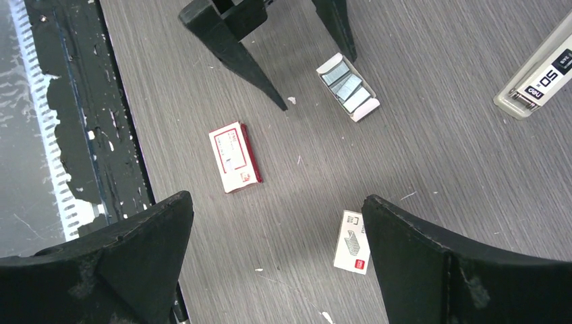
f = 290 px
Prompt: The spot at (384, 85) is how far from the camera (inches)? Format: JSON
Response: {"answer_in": 11.6}

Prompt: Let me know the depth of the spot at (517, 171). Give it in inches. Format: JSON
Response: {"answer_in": 10.4}

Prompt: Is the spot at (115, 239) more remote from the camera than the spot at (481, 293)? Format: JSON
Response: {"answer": true}

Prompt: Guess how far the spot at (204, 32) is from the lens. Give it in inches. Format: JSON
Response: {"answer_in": 7.7}

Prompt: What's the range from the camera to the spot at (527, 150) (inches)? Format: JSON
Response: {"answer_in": 10.4}

